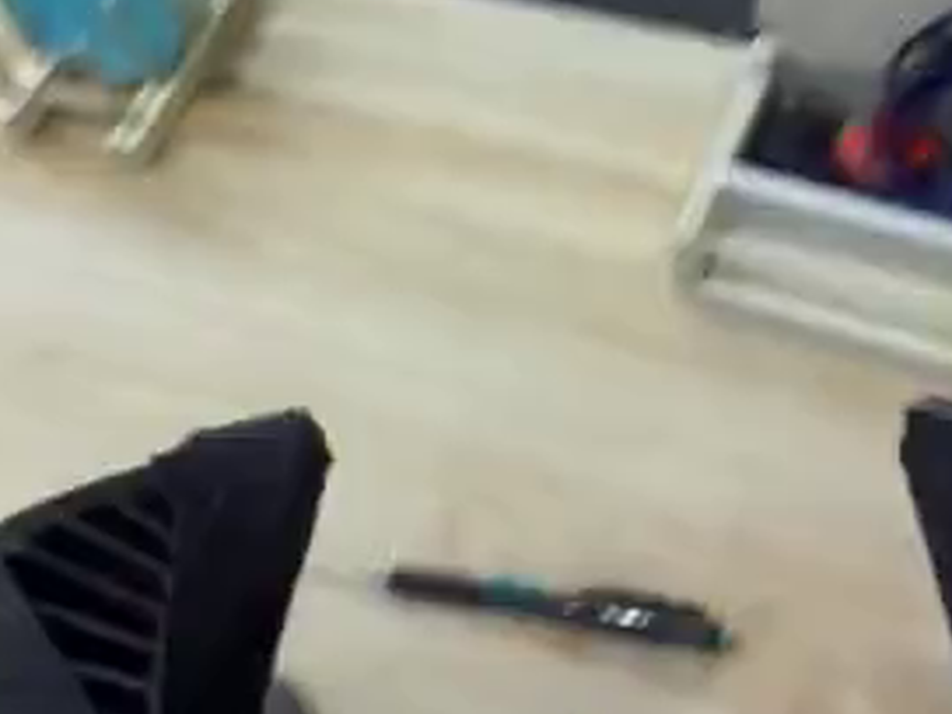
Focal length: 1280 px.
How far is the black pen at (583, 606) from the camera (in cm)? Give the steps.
Actual size ≈ 12.8 cm
Edge pixels: (391, 571), (725, 632)
Size in pixels = √((725 − 391)² + (632 − 571)²) = 340 px
Distance from the camera = focal length × actual size / size in pixels = 1280 × 12.8 / 340 = 48.2 cm
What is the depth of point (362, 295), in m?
0.568
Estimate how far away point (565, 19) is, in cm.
64.4
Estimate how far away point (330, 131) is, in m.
0.620
